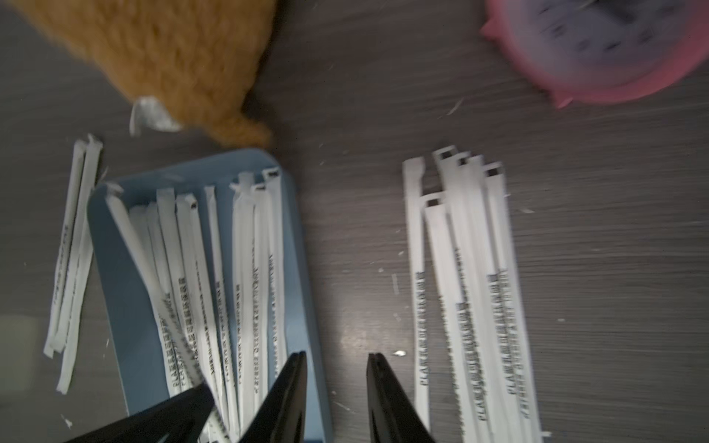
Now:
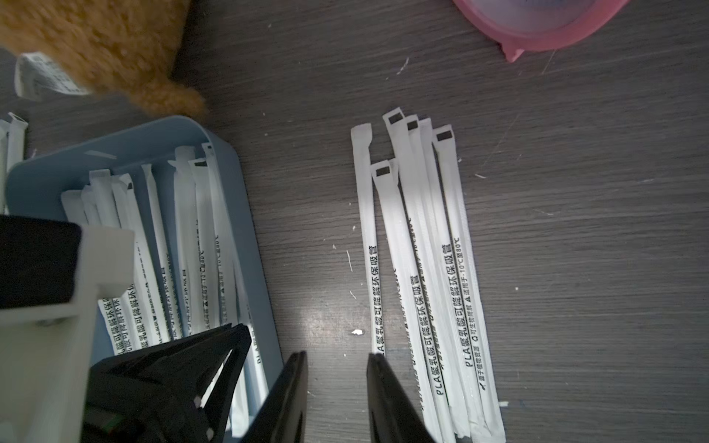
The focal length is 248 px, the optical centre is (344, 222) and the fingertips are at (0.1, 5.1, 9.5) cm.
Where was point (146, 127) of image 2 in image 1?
[222, 158]
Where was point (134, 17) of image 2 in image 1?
[228, 67]
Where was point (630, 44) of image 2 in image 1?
[680, 94]
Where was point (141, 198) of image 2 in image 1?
[203, 217]
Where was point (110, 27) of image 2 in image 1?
[210, 77]
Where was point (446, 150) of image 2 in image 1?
[494, 185]
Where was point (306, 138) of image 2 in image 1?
[360, 168]
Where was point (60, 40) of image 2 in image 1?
[171, 89]
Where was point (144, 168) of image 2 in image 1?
[206, 189]
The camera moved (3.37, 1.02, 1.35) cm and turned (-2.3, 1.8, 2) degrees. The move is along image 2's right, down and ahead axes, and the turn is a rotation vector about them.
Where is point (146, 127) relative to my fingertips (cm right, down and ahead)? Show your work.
Same point in image 1: (222, 158)
Lens distortion: small
Without the rotation = (222, 158) rotated by (2.3, -1.8, -2) degrees = (208, 151)
Shift in x = 208 - 146 = 62 px
Pixels from centre = 208 - 344 = -136 px
Depth = (focal length · move right - pixels from centre · move ahead) / shift = (248 · 3.37 - (-136) · 1.35) / 62 = (835.76 - (-183.6)) / 62 = 1019.36 / 62 = 16.4 cm
Right of the camera ≈ -13.1 cm
Down from the camera ≈ -5.9 cm
From the fingertips = (right, down, depth) - fingertips = (-13.1, -5.9, 16.4) - (0.1, 5.1, 9.5) = (-13.2, -11.0, 6.9) cm
Between the fingers? no
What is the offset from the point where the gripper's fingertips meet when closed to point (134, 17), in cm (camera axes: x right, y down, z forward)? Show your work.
Same point in image 1: (228, 67)
Lens distortion: small
Without the rotation = (228, 67) rotated by (2.3, -1.8, -2) degrees = (209, 55)
Shift in x = 209 - 134 = 75 px
Pixels from centre = 209 - 344 = -135 px
Depth = (focal length · move right - pixels from centre · move ahead) / shift = (248 · 3.37 - (-135) · 1.35) / 75 = (835.76 - (-182.25)) / 75 = 1018.01 / 75 = 13.6 cm
Right of the camera ≈ -11.6 cm
Down from the camera ≈ -10.5 cm
From the fingertips = (right, down, depth) - fingertips = (-11.6, -10.5, 13.6) - (0.1, 5.1, 9.5) = (-11.7, -15.6, 4.1) cm
Between the fingers? no
